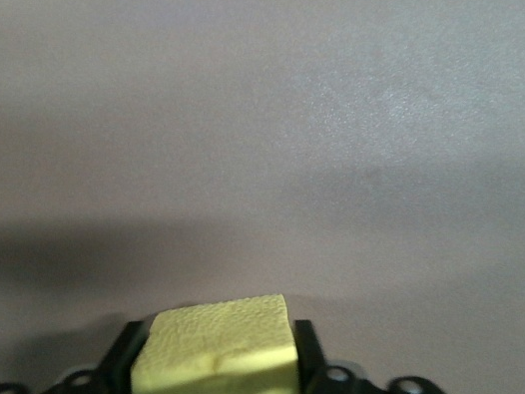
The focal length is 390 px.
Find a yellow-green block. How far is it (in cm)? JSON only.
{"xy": [216, 366], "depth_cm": 12.5}
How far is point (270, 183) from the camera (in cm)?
17.8
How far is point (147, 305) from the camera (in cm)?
18.1
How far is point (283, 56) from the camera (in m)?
0.176
